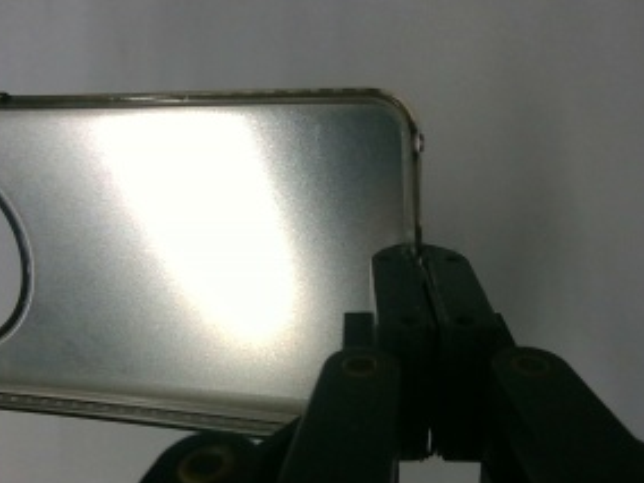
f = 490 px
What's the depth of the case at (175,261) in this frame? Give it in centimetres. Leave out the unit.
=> 11.6
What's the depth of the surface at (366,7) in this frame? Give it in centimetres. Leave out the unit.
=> 19.1
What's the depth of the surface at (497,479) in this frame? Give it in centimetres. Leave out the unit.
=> 6.5
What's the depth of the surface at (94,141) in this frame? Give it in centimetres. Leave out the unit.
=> 11.2
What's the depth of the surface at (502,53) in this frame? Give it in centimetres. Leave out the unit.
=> 15.9
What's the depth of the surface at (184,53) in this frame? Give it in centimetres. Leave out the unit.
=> 24.5
